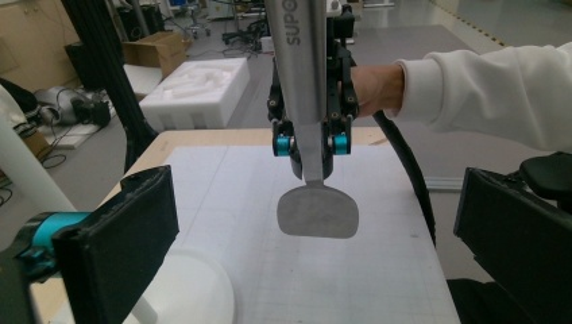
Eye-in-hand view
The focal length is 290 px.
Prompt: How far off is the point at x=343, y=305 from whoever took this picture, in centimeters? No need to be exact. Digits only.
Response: 36

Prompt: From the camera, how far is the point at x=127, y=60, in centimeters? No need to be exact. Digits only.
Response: 260

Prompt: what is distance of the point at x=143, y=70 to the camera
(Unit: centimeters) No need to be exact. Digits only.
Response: 257

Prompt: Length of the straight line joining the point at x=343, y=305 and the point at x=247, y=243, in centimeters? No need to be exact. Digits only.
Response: 17

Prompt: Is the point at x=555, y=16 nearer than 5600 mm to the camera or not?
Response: Yes

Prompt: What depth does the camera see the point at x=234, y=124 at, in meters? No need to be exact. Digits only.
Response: 2.07

